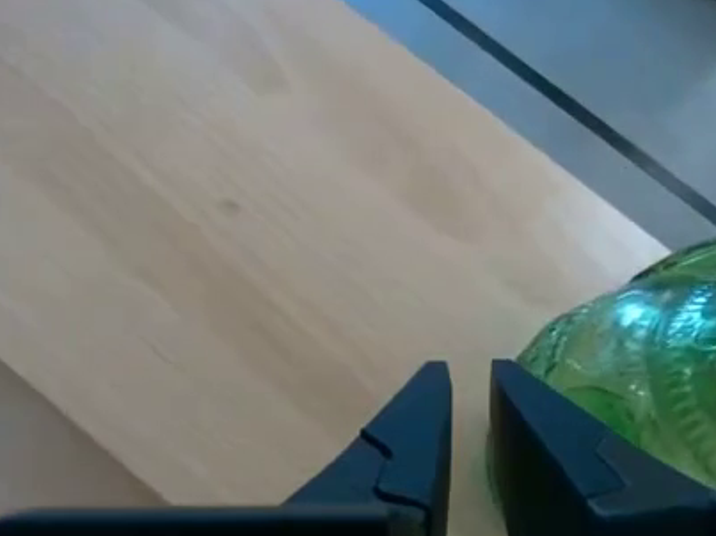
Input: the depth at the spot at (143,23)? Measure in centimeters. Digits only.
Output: 23.2
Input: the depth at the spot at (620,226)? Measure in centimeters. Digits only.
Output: 23.6
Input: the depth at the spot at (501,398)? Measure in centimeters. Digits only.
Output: 8.7
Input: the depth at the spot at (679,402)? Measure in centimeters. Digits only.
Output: 12.4
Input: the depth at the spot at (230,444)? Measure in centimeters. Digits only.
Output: 16.3
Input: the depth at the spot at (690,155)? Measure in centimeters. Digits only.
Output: 174.3
